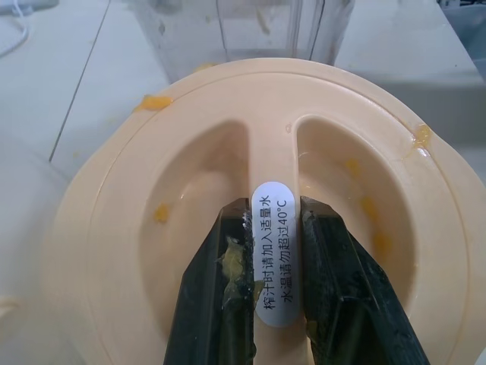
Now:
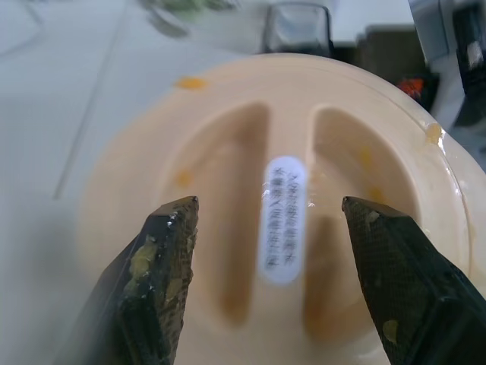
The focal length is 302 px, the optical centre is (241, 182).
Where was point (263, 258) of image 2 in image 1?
moved
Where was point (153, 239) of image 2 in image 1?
on the gripper
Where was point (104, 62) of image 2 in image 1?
[77, 42]
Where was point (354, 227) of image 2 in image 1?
on the gripper
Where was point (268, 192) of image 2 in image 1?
moved
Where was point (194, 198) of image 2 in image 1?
moved
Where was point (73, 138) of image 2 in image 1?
[48, 115]
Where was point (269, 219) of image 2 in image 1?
moved
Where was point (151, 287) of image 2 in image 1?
on the gripper
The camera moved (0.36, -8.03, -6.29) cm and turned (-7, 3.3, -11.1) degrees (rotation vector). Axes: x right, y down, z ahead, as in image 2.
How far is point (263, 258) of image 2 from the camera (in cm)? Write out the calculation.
Match in image 1: it moved, so can't triangulate
Depth by eye ≈ 9.6 cm
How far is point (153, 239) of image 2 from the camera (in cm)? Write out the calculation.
Match in image 1: it moves with the camera, so can't triangulate
Depth by eye ≈ 7.0 cm
